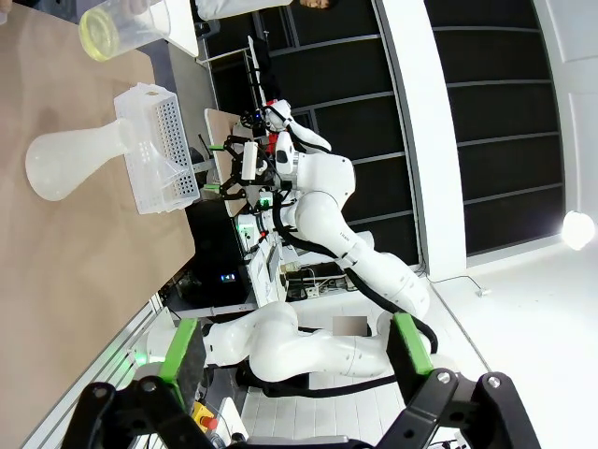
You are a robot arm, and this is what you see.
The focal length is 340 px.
the frosted conical flask at 67,164 / pixel 560,363 distance: 370 centimeters
farther from camera (the frosted conical flask at 67,164 vs pixel 440,168): pixel 440,168
pixel 331,343 to pixel 493,58 dist: 499 centimeters
pixel 560,363 vs pixel 493,58 closest: pixel 560,363
distance camera to pixel 537,347: 269 centimeters
pixel 88,340 distance from lens: 44 centimeters
pixel 244,373 distance to camera: 322 centimeters
pixel 331,343 depth estimate: 76 centimeters
